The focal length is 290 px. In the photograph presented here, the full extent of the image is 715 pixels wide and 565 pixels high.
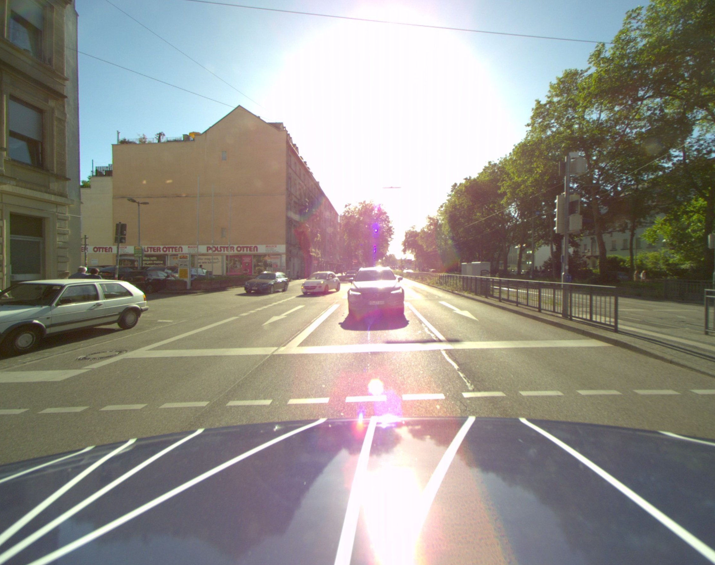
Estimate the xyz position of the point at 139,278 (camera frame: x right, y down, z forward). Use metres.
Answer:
(-13.10, -0.27, 18.31)

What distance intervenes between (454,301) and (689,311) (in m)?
8.33

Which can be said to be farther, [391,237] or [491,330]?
[391,237]

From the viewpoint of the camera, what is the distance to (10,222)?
9.68 metres

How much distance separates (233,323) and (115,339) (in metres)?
2.95

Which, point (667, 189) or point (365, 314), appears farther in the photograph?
point (667, 189)

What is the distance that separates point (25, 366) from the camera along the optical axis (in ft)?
19.5

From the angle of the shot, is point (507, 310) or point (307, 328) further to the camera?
point (507, 310)

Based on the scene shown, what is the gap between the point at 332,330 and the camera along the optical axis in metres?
8.28

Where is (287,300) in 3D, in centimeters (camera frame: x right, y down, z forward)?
(-394, 102, 1688)

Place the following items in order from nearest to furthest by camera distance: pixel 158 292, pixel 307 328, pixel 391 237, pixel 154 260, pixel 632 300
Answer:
pixel 307 328 < pixel 632 300 < pixel 158 292 < pixel 154 260 < pixel 391 237

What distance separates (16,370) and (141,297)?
3.76 m

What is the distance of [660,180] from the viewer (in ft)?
84.6

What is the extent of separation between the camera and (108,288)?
27.1ft

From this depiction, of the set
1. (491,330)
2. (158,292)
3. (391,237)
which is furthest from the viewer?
(391,237)

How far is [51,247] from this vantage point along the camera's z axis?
10.7m

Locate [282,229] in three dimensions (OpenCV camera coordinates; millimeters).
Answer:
(-9517, -6829, 37229)

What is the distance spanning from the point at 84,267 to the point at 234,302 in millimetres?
6086

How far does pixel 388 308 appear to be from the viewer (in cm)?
971

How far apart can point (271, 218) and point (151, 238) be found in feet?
56.0

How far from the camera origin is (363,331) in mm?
8040

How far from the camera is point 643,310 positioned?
1008 cm

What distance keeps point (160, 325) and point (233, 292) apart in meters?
12.1
